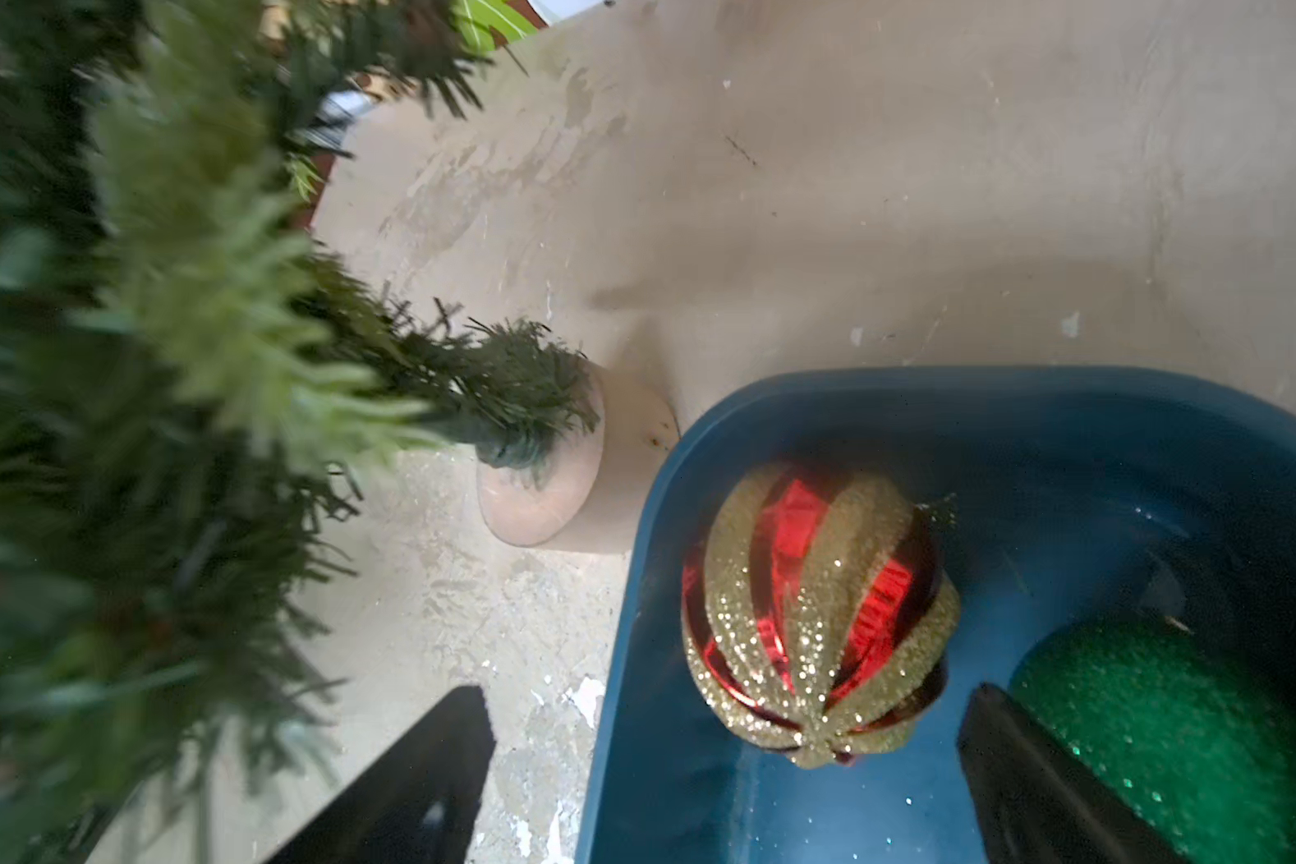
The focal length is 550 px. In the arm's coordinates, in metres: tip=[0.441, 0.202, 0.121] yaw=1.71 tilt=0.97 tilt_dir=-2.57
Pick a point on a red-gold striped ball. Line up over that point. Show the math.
Red-gold striped ball: at (815, 621)
Spot straight below the gripper: (800, 704)
Offset right in the picture ≈ 0.005 m
Offset up in the picture ≈ 0.016 m
Picture right, in the arm's axes = (cos(yaw), sin(yaw)) = (cos(1.71), sin(1.71)) = (-0.139, 0.990)
Picture up, in the arm's axes = (-sin(yaw), cos(yaw)) = (-0.990, -0.139)
Move = offset right * picture right + offset up * picture up = 0.005 * (-0.139, 0.990) + 0.016 * (-0.990, -0.139) = (-0.017, 0.003) m
New position = tip + move = (0.441, 0.202) + (-0.017, 0.003) = (0.424, 0.205) m
Distance to move = sqrt((-0.017)^2 + 0.003^2) = 0.017 m
Lined up to begin with (within 0.02 m)? 0.017 < 0.02, so yes
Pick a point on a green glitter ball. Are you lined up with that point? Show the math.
Green glitter ball: at (1174, 741)
Spot straight below the gripper: (800, 704)
Offset right in the picture ≈ 0.066 m
Offset up in the picture ≈ -0.003 m
Picture right, in the arm's axes = (cos(yaw), sin(yaw)) = (cos(1.71), sin(1.71)) = (-0.139, 0.990)
Picture up, in the arm's axes = (-sin(yaw), cos(yaw)) = (-0.990, -0.139)
Move = offset right * picture right + offset up * picture up = 0.066 * (-0.139, 0.990) + (-0.003) * (-0.990, -0.139) = (-0.006, 0.066) m
New position = tip + move = (0.441, 0.202) + (-0.006, 0.066) = (0.435, 0.268) m
Distance to move = sqrt((-0.006)^2 + 0.066^2) = 0.066 m
Lined up (within 0.02 m)? 0.066 >= 0.02, so no
